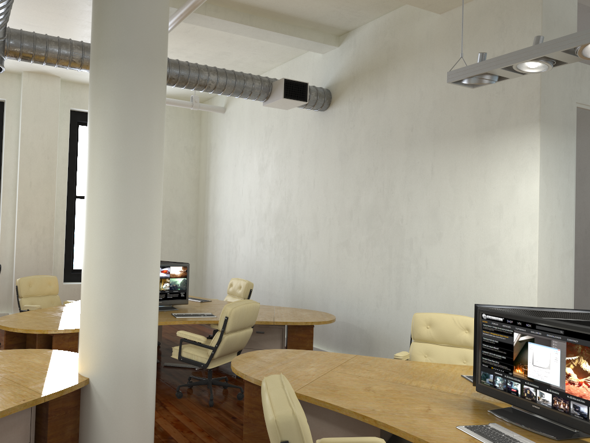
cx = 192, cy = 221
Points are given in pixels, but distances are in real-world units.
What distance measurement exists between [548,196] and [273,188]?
13.7ft

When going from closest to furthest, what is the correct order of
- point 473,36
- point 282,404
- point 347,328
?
point 282,404
point 473,36
point 347,328

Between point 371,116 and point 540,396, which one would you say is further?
point 371,116

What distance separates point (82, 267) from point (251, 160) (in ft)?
19.8

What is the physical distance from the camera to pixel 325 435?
3.28m

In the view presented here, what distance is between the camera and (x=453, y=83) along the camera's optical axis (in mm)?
3907

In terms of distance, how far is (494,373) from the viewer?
2931 mm

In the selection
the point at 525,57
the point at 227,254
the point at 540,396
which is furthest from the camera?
the point at 227,254

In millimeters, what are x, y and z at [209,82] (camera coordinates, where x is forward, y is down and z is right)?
(6312, -1712, 204)

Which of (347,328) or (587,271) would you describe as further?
(587,271)

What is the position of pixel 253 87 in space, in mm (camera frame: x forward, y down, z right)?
(6555, -1711, 781)

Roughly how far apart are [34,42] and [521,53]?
4.40 m

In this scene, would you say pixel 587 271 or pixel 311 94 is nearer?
pixel 311 94

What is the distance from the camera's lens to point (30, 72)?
29.9 ft

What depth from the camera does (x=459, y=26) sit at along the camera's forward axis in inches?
210

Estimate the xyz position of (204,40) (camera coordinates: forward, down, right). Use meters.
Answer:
(7.33, -2.59, 0.17)

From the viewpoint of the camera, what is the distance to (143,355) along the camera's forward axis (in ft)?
10.7

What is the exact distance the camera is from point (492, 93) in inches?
196

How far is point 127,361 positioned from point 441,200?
13.0ft

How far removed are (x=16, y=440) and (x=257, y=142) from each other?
21.9 ft

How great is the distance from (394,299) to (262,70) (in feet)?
14.6

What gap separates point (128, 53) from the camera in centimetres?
322

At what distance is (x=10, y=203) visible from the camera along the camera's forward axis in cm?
918
